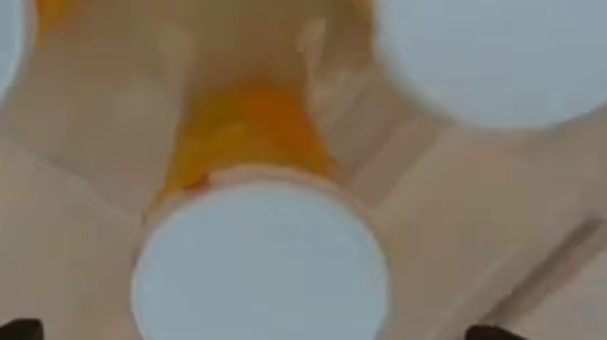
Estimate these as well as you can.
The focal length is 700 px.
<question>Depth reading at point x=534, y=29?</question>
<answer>84mm</answer>
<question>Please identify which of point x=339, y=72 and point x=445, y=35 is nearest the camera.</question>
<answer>Point x=445, y=35</answer>
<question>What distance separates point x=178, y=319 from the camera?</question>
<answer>97mm</answer>
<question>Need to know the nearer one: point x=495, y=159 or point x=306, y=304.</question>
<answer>Point x=306, y=304</answer>
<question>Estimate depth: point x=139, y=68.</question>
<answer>173mm</answer>
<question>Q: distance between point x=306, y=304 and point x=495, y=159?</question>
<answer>105mm</answer>
